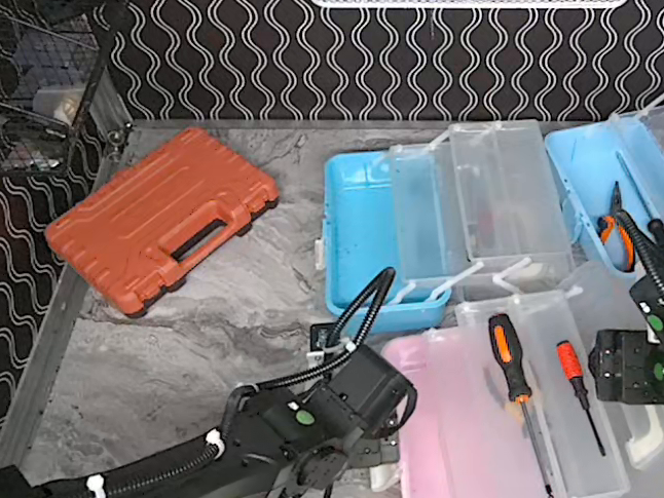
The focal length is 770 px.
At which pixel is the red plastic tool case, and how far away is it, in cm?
(138, 236), 102.8 cm
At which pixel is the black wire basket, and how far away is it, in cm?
(16, 46), 92.2 cm
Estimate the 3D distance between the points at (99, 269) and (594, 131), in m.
0.705
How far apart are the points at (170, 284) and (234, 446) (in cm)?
49.1
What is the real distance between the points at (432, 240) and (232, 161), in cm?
32.6
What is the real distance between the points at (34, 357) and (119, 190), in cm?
24.9
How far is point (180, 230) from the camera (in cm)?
103.7
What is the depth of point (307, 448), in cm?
60.0
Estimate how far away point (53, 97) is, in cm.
84.5
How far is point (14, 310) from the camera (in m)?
0.982
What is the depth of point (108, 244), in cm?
101.9
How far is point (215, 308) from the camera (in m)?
1.020
